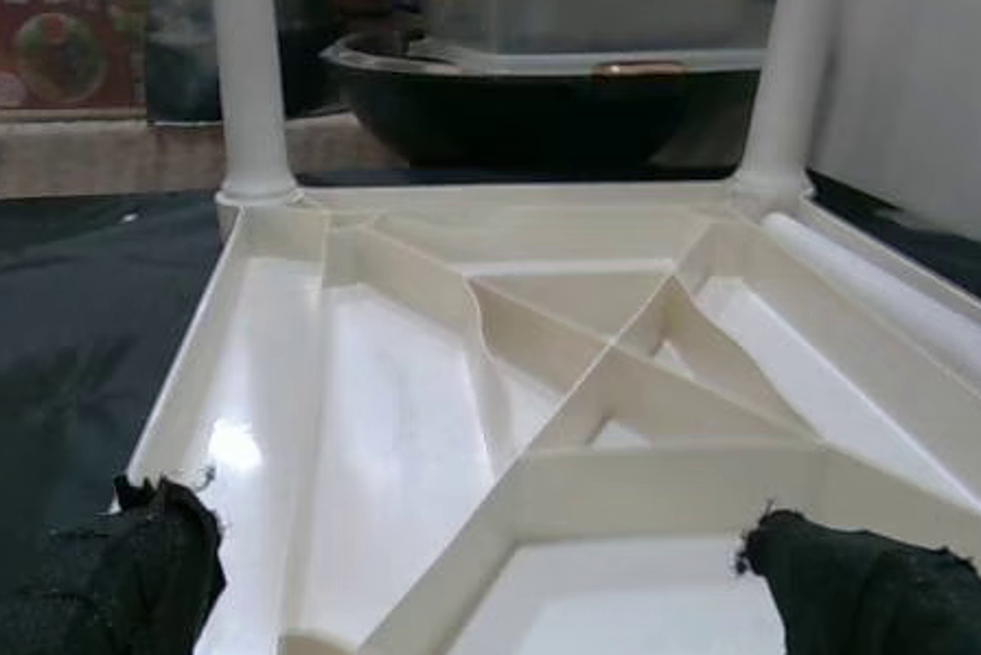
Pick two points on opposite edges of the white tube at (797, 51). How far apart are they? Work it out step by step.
True size: about 3.5 cm
Edge pixels: (769, 45), (827, 59)
Apparent size = sqrt((827 - 769)^2 + (59 - 45)^2) = 60 px
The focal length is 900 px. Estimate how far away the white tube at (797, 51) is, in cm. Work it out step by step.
Depth = focal length * true size / apparent size = 900 * 3.5 / 60 = 52.5 cm
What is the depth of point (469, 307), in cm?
41.1
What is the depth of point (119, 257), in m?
0.549
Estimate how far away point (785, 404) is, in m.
0.335
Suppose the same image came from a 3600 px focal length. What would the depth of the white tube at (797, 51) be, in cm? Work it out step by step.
Depth = focal length * true size / apparent size = 3600 * 3.5 / 60 = 210.0 cm
